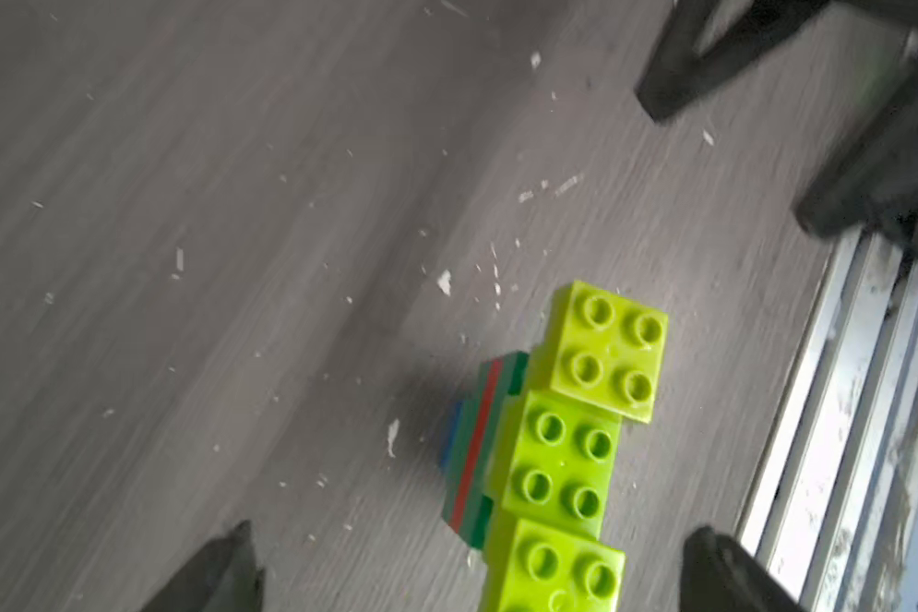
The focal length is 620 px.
### Give the horizontal offset in the image from the fingertips to the small lime brick at [598, 358]. Give it in cm.
3.9 centimeters to the right

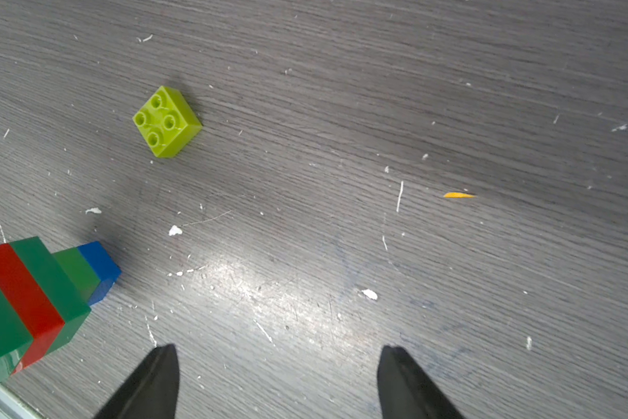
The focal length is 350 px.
### Give the horizontal offset in the image from the fingertips to the small lime brick at [167, 122]. Give it in cm.
8.0 centimeters to the left

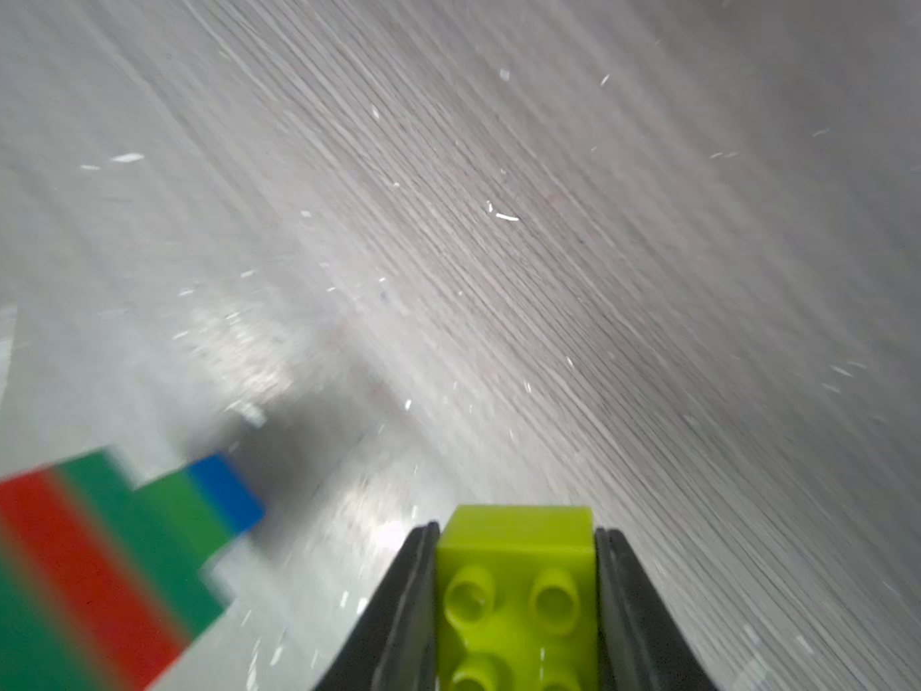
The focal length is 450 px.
### Give the horizontal offset in the image from the fingertips to the green brick at [143, 539]. Give it in cm.
11.7 centimeters to the left

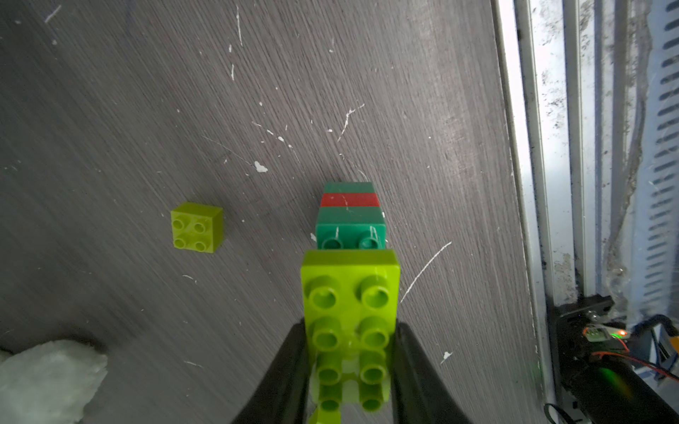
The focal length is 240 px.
### Give the horizontal offset in the image from the fingertips to the green block at [196, 219]. Give it in cm.
11.9 centimeters to the left

